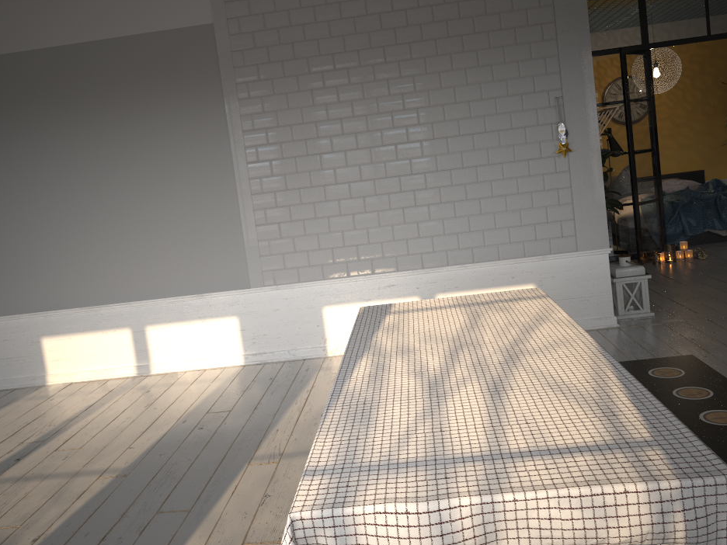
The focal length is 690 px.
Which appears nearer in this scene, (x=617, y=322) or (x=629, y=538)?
(x=629, y=538)

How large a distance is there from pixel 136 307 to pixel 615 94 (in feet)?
18.3

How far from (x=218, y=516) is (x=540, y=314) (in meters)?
1.62

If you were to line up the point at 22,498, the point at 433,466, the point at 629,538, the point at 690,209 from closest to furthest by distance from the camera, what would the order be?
the point at 629,538 → the point at 433,466 → the point at 22,498 → the point at 690,209

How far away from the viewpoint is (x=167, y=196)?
17.4 feet

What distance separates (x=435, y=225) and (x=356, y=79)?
123 cm

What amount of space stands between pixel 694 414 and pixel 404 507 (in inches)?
57.5

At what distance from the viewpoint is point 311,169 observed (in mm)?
5154

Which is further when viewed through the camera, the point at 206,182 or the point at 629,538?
the point at 206,182

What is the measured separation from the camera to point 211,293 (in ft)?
17.6

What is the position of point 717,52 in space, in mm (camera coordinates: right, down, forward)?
(5170, -3217, 9929)

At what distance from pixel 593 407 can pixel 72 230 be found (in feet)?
15.6

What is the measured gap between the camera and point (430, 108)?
502cm

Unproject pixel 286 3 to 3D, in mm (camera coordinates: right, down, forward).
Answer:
(-571, -1987, 4970)

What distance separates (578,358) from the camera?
200 centimetres

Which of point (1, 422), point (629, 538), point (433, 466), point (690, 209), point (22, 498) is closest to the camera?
point (629, 538)

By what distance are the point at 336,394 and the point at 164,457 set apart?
2.16 metres

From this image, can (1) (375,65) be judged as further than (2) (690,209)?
No

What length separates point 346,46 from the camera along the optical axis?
4988 mm

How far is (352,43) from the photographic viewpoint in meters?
4.98

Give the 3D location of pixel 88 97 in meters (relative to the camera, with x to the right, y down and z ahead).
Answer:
(-2.12, -1.35, 5.21)

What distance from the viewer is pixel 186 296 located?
5.38 m

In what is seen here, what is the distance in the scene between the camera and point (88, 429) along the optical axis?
4353 mm
